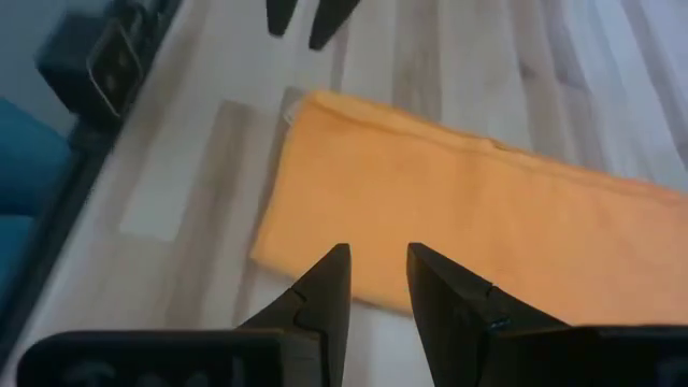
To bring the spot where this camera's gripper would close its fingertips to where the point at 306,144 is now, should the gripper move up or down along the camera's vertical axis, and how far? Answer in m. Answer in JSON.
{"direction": "up", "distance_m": 0.055}

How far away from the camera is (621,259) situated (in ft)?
0.908

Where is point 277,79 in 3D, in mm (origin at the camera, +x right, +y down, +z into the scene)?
(-53, -91, 273)

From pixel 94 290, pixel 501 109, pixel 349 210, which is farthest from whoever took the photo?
pixel 501 109

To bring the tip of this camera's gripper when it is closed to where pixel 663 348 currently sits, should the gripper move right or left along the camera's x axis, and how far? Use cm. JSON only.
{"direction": "right", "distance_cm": 2.2}

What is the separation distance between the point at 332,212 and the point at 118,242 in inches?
5.04

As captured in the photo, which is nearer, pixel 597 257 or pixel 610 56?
pixel 597 257

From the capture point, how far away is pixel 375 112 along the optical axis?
11.05 inches

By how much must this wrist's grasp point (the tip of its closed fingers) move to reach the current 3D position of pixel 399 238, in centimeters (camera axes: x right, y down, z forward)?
(2.6, 1.1, 13.1)

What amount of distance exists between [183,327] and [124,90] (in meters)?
0.154

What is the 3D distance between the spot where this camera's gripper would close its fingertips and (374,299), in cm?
11.9

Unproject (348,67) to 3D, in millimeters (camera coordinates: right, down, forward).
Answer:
(2, -108, 295)

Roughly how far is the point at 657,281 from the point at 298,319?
34.0cm

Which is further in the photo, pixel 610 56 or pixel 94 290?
pixel 610 56

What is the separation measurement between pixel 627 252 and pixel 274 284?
28.1 centimetres

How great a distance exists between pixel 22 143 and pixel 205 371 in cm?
25.5

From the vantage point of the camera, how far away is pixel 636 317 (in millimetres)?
258

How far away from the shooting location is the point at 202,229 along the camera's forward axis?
0.212 meters

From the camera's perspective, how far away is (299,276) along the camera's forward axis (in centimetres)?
21.4

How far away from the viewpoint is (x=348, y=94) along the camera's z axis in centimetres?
28.2

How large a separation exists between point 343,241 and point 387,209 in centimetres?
4.1

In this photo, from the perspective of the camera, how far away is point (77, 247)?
0.193 meters

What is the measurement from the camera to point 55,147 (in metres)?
0.212

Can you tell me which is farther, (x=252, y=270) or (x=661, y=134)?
(x=661, y=134)

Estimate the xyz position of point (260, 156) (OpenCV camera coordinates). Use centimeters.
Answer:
(-5.9, -2.6, 24.2)

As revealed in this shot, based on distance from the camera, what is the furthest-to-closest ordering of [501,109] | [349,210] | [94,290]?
[501,109], [349,210], [94,290]

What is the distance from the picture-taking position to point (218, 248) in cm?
21.0
